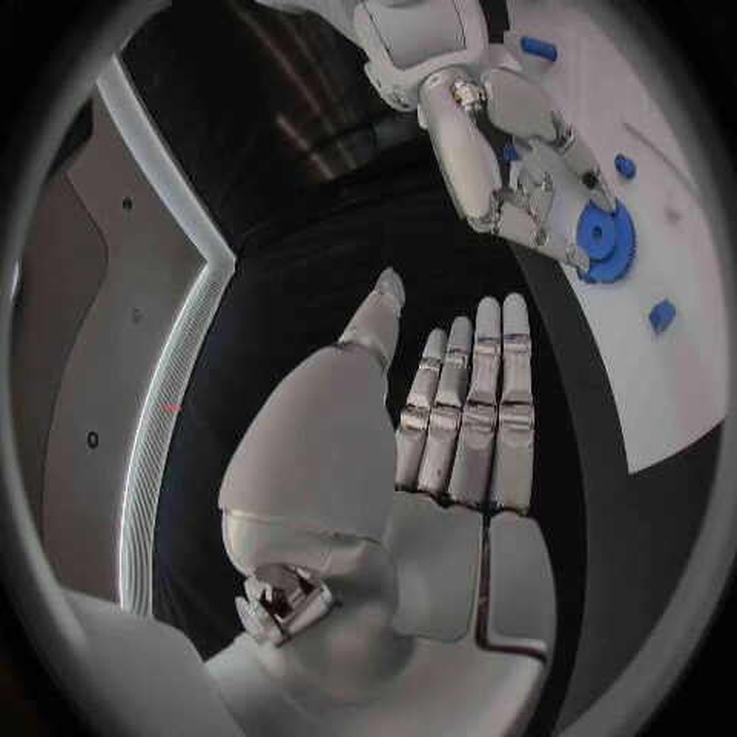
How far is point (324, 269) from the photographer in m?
0.960

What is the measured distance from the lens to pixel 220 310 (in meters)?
1.194

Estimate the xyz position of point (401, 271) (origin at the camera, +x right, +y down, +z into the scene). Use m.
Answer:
(0.114, -0.307, 0.790)

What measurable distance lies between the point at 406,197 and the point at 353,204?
31.3cm

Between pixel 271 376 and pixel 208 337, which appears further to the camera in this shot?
pixel 208 337

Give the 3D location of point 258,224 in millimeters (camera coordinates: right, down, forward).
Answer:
(-814, -819, 1238)

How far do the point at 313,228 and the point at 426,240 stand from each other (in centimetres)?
74.3

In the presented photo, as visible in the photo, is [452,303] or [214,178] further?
[214,178]

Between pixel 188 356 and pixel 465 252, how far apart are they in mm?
1550

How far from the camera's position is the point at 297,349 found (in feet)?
2.656

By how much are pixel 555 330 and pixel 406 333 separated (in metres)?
0.473

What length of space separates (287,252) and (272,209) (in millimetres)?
312

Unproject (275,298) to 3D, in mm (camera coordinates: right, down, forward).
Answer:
(-506, -290, 1004)

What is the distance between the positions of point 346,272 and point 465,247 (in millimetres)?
516

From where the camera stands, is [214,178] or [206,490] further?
[214,178]

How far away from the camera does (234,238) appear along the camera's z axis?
1.307 metres

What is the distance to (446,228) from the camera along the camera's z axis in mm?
806

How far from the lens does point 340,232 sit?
104.7 centimetres

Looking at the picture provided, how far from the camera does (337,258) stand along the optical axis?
96.4 cm

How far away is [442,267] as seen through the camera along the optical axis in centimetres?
73.1

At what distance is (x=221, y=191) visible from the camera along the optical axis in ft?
3.298
